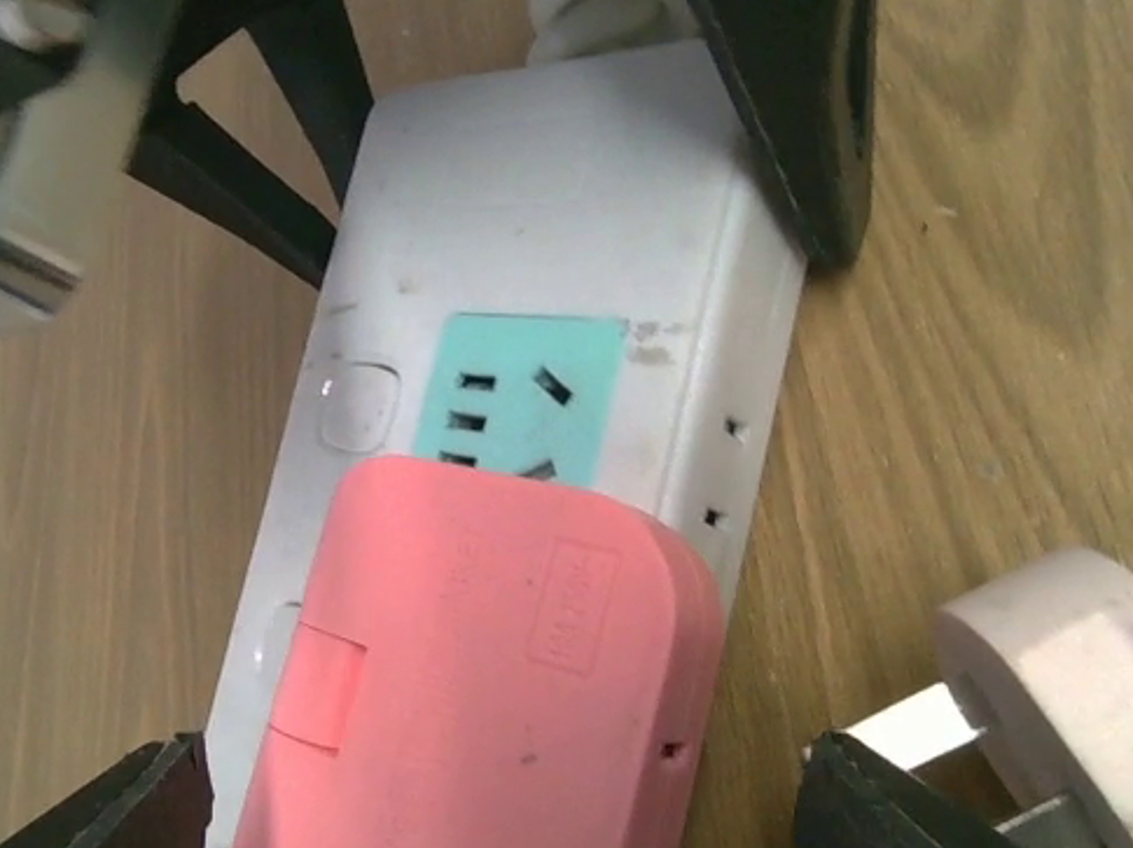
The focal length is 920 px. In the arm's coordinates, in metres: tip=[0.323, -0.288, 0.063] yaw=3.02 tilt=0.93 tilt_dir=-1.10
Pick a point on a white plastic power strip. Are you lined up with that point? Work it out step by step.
White plastic power strip: at (575, 188)
Going straight down, the gripper lands at: (526, 793)
Error right in the image ≈ 0.000 m
Error up in the image ≈ 0.085 m
Image right, in the arm's axes = (cos(yaw), sin(yaw)) = (cos(3.02), sin(3.02)) = (-0.993, 0.121)
Image up, in the arm's axes = (-sin(yaw), cos(yaw)) = (-0.121, -0.993)
Move = error right * image right + error up * image up = 0.000 * (-0.993, 0.121) + 0.085 * (-0.121, -0.993) = (-0.010, -0.084) m
New position = tip + move = (0.323, -0.288) + (-0.010, -0.084) = (0.313, -0.372) m
Length of the move = sqrt((-0.010)^2 + (-0.084)^2) = 0.085 m
Lined up (within 0.02 m)? 0.085 >= 0.02, so no
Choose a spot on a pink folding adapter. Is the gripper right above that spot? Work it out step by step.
Pink folding adapter: at (466, 809)
Going straight down, the gripper lands at: (526, 793)
Error right in the image ≈ -0.008 m
Error up in the image ≈ -0.001 m
Image right, in the arm's axes = (cos(yaw), sin(yaw)) = (cos(3.02), sin(3.02)) = (-0.993, 0.121)
Image up, in the arm's axes = (-sin(yaw), cos(yaw)) = (-0.121, -0.993)
Move = error right * image right + error up * image up = -0.008 * (-0.993, 0.121) + (-0.001) * (-0.121, -0.993) = (0.008, 0.000) m
New position = tip + move = (0.323, -0.288) + (0.008, 0.000) = (0.331, -0.288) m
Length of the move = sqrt(0.008^2 + 0.000^2) = 0.008 m
Lined up (within 0.02 m)? 0.008 < 0.02, so yes
